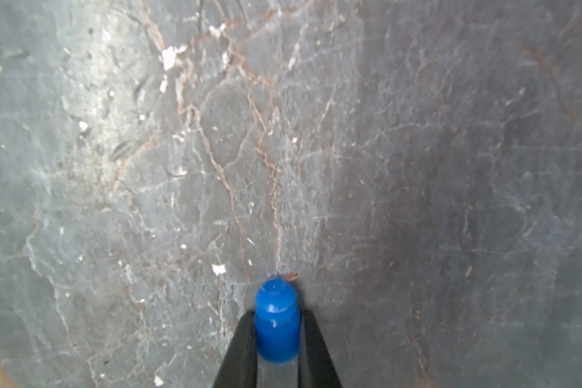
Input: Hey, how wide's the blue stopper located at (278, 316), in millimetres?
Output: I'd estimate 15 mm.
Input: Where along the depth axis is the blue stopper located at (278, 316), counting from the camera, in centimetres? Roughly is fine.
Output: It's about 9 cm away.
